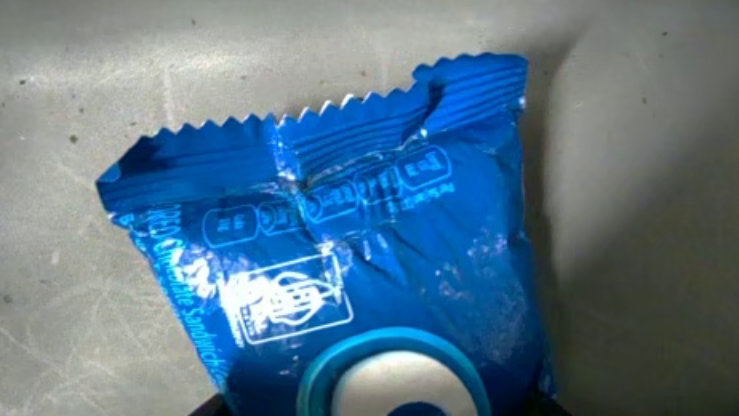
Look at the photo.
The depth at point <359, 413> is 2.8in.
From the camera's viewpoint, the closer of point <123, 133> and point <179, 168> is point <179, 168>.
Point <61, 173> lies at roughly 3.7in from the camera.
Point <146, 34> appears at a camera distance of 3.6in.
Along the camera's viewing axis, point <495, 13> is 3.6in out.
